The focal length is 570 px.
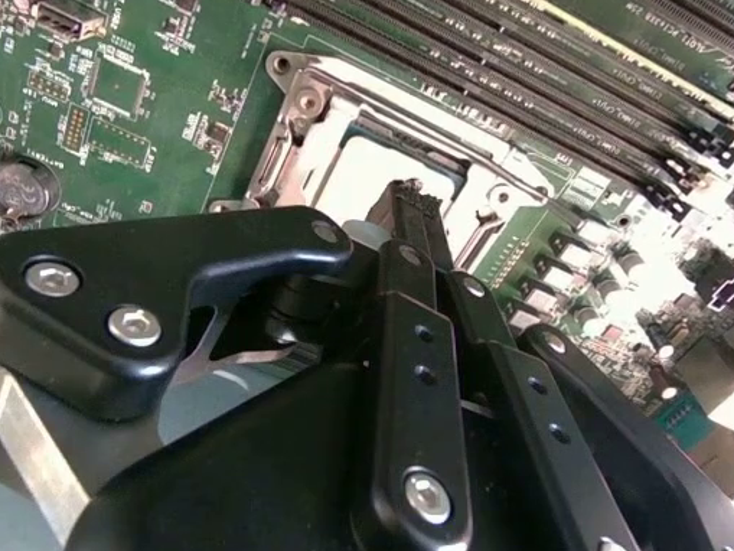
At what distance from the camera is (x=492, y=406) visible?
9.3 centimetres

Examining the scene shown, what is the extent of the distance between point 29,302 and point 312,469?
39mm

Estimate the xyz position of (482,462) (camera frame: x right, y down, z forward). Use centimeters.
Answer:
(1.7, 2.7, 8.3)

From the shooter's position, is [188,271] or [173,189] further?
[173,189]

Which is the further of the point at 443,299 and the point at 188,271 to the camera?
the point at 443,299

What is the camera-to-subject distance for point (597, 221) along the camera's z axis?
0.192m

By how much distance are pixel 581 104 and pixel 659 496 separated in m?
0.119

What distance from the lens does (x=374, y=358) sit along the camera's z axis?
0.087m

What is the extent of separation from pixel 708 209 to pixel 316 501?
16.3 cm

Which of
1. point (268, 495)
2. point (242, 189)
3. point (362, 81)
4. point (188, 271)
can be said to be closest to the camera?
point (268, 495)

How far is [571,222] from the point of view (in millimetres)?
197

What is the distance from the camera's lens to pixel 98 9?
16.7cm

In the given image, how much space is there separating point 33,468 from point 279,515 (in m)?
0.032

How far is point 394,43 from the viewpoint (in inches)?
6.46

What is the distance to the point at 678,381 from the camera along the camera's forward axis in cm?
22.3

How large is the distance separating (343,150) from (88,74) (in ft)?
0.280

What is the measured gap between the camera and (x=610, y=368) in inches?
9.11

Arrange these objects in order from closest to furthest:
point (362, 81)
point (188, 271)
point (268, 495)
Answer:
point (268, 495) → point (188, 271) → point (362, 81)

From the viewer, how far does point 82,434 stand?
0.068m

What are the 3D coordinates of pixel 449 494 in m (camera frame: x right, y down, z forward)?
(0.009, 0.025, 0.066)

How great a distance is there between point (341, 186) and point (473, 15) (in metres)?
0.065

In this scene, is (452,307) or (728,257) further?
(728,257)

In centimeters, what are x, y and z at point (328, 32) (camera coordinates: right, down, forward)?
(-1.2, -7.3, 16.7)
